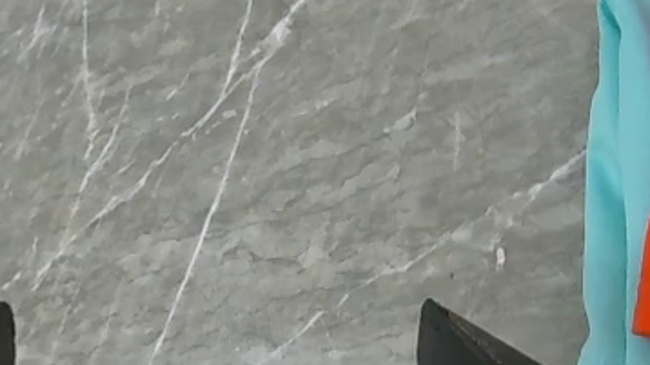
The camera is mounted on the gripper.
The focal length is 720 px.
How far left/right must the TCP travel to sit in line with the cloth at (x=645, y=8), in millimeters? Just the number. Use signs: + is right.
162

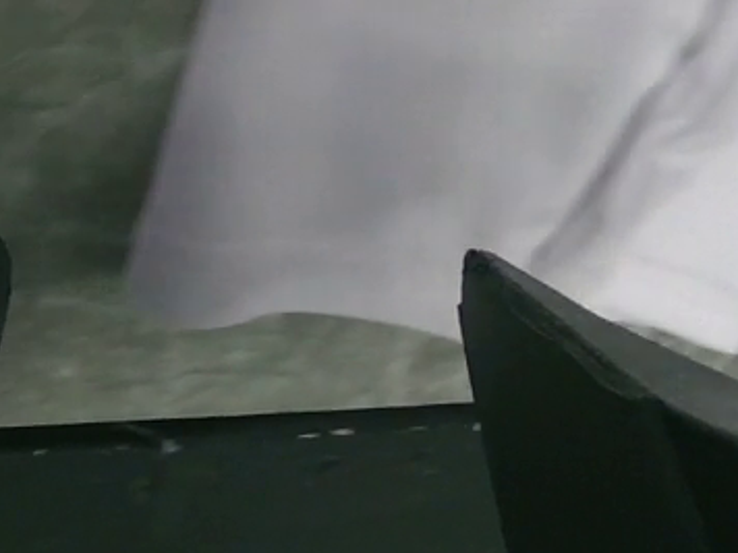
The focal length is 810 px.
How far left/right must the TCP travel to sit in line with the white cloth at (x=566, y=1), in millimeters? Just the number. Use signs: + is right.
75

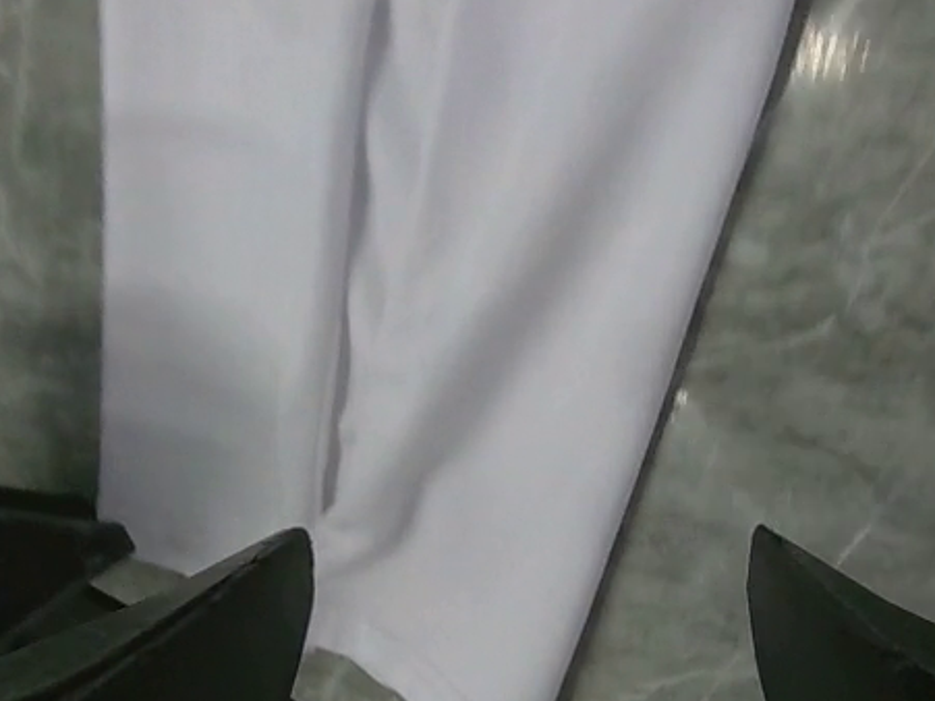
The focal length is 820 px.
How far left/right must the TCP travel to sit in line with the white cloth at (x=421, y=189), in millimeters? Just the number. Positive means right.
-34

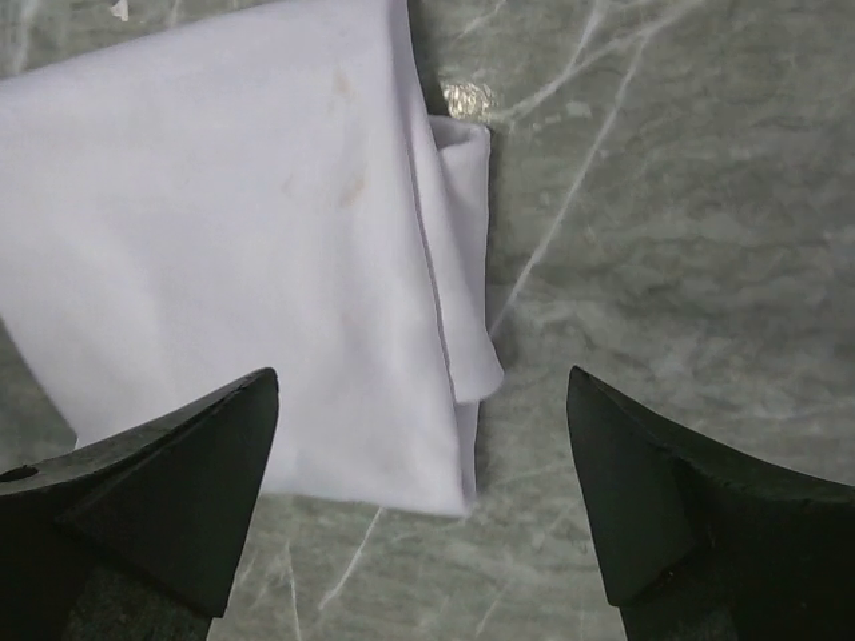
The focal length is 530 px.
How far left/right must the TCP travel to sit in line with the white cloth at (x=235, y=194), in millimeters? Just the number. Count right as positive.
-78

